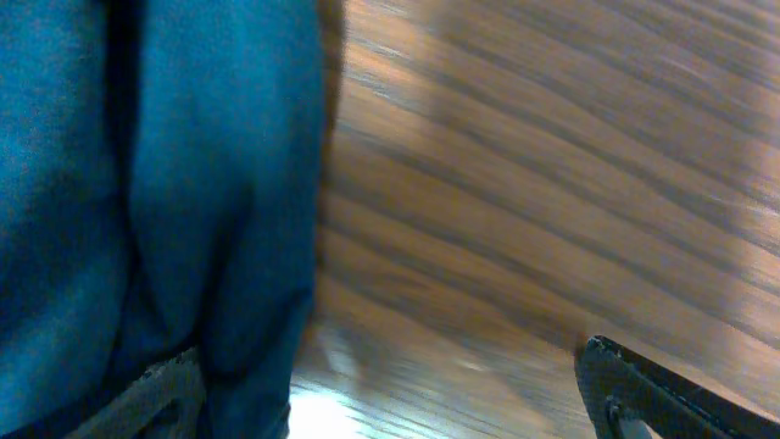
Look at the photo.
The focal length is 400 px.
The approach depth from the fingertips to the navy fabric at (x=161, y=90) is about 0.8 in.
In the gripper's frame, the navy fabric at (x=161, y=90) sits relative to its pointing line, up or down, at 2.3 in up.
The horizontal offset in the image from the tool tip to the navy fabric at (x=161, y=90) is 2.0 in to the left.
